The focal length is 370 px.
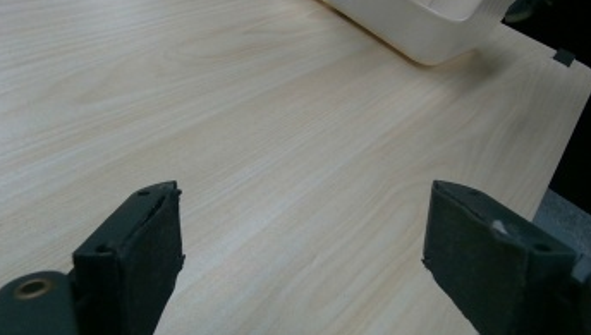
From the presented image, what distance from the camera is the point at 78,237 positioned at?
0.162 metres

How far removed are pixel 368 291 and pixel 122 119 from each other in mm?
169

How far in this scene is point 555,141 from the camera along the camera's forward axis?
334 mm

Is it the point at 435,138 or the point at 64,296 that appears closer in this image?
the point at 64,296

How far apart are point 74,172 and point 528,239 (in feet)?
0.635

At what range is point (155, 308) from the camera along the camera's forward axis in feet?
0.258

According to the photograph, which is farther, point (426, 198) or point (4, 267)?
point (426, 198)

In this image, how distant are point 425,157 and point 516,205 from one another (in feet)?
0.222

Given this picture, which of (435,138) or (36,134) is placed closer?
(36,134)

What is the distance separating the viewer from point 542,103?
1.241 feet

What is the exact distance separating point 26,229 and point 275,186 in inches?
4.86

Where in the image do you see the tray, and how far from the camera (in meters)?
(416, 24), 0.341 meters

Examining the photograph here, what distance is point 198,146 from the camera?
0.220 m

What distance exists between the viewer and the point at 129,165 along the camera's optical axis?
19.7 centimetres

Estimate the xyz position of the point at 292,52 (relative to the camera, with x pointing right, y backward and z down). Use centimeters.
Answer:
(-0.3, -32.3, -9.9)

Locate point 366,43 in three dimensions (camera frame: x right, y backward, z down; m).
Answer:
(0.069, -0.372, -0.121)

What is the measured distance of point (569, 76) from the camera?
0.449m

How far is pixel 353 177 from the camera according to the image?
236mm
